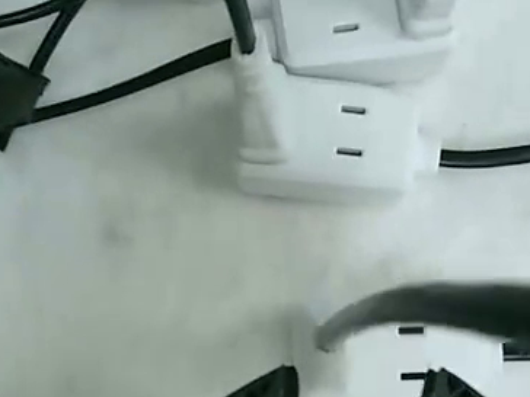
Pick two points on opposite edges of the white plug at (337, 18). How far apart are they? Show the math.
True size ≈ 4.8 cm
Endpoints: (274, 18), (450, 18)
Size in pixels = 450 − 274 = 176 px
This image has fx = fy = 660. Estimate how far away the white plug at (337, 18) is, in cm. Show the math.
Distance from the camera = focal length × true size / size in pixels = 660 × 4.8 / 176 = 18.0 cm
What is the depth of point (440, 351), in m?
0.188
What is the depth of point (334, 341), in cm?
18.2
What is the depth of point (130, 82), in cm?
19.6
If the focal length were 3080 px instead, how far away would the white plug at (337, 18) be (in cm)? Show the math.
Distance from the camera = focal length × true size / size in pixels = 3080 × 4.8 / 176 = 84.0 cm
